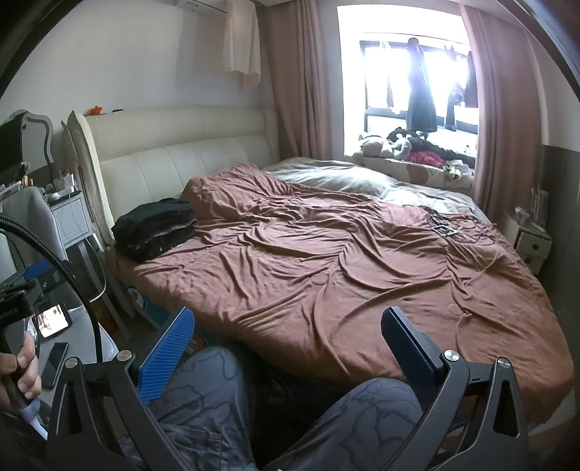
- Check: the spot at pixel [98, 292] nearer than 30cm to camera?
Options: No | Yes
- No
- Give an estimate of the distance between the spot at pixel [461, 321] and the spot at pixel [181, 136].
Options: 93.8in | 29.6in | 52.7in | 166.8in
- 52.7in
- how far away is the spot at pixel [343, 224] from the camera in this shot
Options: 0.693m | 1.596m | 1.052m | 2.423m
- 0.693m
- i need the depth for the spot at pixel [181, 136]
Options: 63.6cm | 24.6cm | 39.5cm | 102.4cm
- 102.4cm
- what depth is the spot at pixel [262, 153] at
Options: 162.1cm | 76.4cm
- 162.1cm
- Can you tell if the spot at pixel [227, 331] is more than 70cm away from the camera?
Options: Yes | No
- No
